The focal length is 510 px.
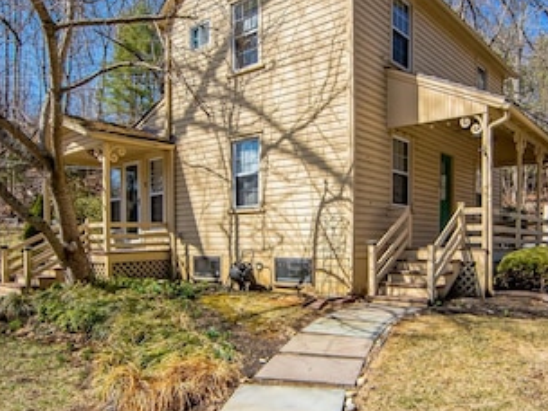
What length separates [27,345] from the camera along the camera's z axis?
7.20m

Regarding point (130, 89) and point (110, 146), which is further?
point (130, 89)

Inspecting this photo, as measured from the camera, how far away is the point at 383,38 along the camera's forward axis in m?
9.83

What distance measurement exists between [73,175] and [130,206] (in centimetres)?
881

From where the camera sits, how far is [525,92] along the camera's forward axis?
22352mm

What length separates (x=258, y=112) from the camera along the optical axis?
1049 centimetres

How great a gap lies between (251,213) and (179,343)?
187 inches

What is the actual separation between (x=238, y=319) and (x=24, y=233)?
9620mm

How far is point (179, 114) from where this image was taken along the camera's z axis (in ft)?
40.6

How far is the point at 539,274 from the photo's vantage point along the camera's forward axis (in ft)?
27.2

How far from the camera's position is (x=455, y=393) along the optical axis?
178 inches

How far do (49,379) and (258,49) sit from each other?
24.0 feet

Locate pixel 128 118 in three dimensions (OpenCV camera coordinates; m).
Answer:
(-7.25, -4.41, 27.31)

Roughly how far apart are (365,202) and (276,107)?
2643mm

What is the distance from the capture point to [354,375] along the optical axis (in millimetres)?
5077

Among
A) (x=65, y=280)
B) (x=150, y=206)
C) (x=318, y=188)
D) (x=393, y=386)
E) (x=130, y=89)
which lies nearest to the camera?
(x=393, y=386)

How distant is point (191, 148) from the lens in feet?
39.2

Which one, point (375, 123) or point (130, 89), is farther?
point (130, 89)

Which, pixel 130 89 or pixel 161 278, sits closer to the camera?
pixel 161 278

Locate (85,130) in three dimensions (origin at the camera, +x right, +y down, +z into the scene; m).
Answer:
(-3.74, -1.49, 10.90)

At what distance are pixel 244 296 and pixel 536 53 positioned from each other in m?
16.8

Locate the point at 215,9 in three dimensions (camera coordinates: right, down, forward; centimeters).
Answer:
(-123, -429, 1167)

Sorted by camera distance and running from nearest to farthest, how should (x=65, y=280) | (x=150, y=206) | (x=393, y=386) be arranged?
(x=393, y=386), (x=65, y=280), (x=150, y=206)
